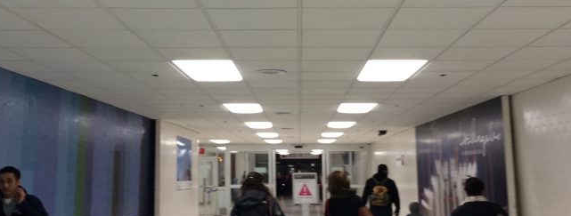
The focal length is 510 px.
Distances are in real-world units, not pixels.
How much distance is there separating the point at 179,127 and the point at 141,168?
2081 millimetres

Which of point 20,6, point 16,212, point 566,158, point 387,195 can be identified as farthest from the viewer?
point 387,195

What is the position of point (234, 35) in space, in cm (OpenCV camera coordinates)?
(-38, -55, 385)

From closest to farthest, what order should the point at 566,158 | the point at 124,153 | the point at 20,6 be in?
the point at 20,6 < the point at 566,158 < the point at 124,153

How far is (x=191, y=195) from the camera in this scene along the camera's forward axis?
12.4 metres

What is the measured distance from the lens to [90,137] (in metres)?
7.08

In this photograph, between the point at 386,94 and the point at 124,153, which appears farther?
the point at 124,153

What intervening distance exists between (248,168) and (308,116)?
34.7 ft

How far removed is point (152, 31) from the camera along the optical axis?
3769 millimetres

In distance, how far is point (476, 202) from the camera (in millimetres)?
3641

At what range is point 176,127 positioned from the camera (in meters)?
11.1

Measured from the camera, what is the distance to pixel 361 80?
5.79 metres

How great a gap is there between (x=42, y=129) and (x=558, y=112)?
230 inches

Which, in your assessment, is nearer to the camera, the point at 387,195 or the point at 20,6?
the point at 20,6

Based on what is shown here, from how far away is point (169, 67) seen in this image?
5008 millimetres

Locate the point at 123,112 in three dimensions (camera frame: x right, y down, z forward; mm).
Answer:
(-2677, 74, 8449)

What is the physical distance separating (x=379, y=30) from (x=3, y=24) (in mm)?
2657

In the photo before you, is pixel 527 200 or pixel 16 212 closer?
pixel 16 212

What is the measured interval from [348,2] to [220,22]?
937 millimetres

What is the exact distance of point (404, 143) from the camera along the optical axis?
13.2 m

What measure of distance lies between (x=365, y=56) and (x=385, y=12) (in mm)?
1271

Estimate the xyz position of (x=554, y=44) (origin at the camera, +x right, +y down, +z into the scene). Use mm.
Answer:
(2247, -536, 4190)

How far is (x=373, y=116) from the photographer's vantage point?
373 inches
